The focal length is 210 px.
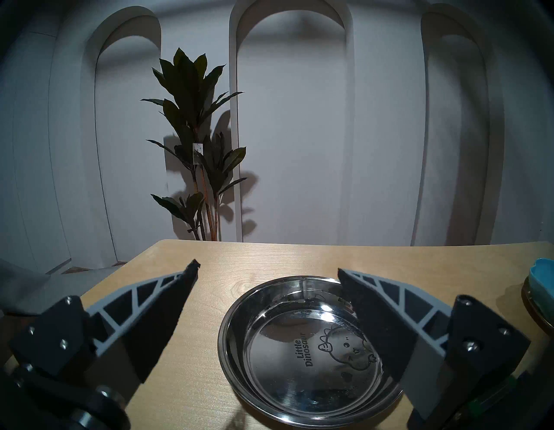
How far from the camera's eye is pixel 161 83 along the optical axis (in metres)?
1.056

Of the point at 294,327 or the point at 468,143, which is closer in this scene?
the point at 294,327

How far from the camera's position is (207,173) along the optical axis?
1318 millimetres

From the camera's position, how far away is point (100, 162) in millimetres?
1672

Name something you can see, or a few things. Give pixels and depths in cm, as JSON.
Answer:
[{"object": "steel dish", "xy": [305, 345], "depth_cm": 23.0}]

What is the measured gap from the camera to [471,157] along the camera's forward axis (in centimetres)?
144.5

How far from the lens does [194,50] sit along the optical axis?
1229 millimetres

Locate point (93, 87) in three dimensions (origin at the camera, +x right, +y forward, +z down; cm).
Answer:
(-155.1, 146.1, -108.5)

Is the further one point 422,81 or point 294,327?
point 422,81

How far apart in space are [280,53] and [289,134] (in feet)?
1.904

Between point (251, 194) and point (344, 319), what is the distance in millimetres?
1450

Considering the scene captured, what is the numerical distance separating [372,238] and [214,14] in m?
1.874

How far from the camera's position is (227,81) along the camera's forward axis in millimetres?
1276

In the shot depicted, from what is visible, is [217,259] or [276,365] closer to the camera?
[276,365]

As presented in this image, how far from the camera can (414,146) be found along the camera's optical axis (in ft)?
4.253

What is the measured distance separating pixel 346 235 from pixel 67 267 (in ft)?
8.630

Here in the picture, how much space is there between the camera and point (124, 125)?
5.153 ft

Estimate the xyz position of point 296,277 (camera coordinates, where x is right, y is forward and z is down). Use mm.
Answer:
(34, 300, 92)
